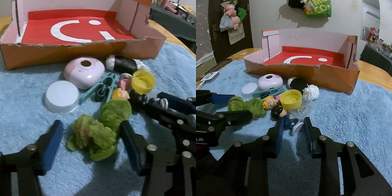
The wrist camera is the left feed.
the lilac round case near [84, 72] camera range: 14.6 centimetres
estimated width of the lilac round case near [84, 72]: 4.3 centimetres
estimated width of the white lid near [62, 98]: 3.9 centimetres
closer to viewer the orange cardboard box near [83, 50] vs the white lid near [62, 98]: the white lid
